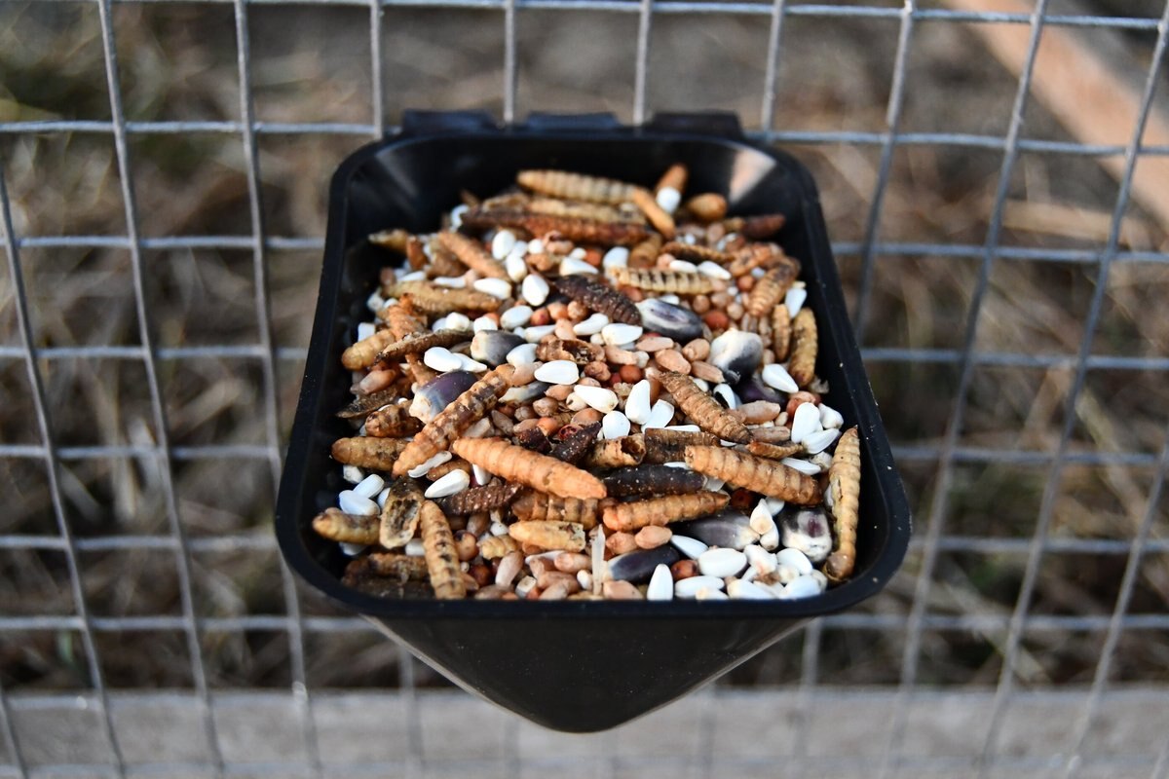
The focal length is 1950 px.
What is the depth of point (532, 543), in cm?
24.4
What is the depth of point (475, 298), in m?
0.273
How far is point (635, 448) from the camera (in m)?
0.249
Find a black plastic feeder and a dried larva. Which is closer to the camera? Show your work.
Black plastic feeder: at (571, 637), depth ~ 23.2 cm
Dried larva: at (559, 226), depth ~ 28.3 cm
Comparison: 23.2 < 28.3
Closer to the camera: black plastic feeder
